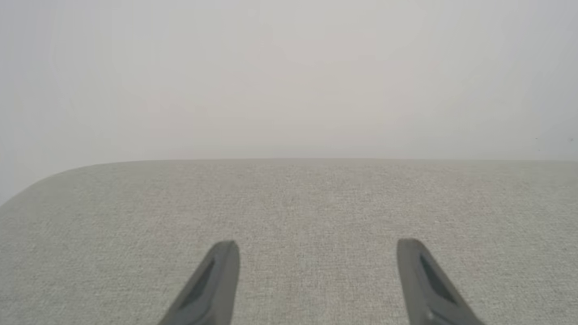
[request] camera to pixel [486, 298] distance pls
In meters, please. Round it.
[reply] 0.25 meters
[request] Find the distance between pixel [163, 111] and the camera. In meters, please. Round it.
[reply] 0.68 meters
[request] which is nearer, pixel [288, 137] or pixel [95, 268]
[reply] pixel [95, 268]
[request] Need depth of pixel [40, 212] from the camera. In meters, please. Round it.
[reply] 0.42 meters
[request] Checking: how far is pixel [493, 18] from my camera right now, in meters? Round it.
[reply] 0.60 meters
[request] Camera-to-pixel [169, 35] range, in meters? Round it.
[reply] 0.63 meters
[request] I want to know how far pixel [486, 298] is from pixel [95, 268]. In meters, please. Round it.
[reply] 0.29 meters
